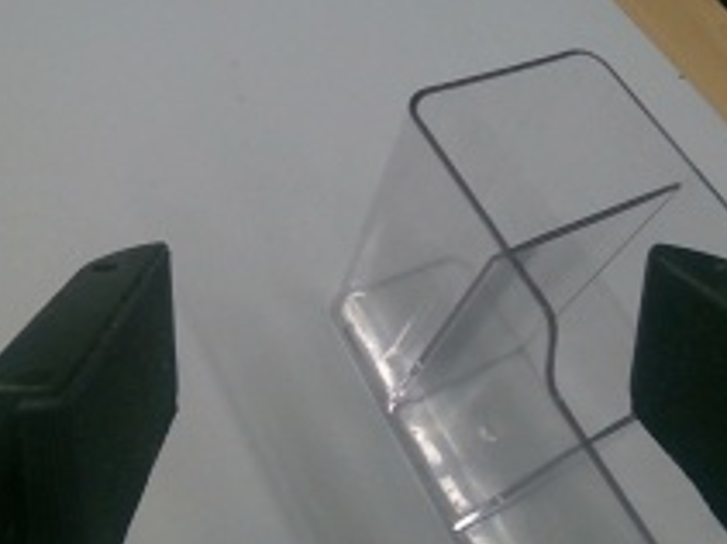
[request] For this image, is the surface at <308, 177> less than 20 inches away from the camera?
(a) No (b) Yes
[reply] (b)
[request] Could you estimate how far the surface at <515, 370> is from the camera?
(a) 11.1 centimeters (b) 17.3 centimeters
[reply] (b)
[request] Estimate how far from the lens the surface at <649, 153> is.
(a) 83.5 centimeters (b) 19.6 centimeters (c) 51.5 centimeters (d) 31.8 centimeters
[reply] (b)
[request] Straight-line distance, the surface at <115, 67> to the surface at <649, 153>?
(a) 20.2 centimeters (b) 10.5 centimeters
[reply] (a)
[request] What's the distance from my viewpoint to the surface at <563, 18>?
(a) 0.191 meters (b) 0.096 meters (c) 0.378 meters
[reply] (c)
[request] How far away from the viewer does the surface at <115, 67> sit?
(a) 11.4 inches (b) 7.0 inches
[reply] (a)
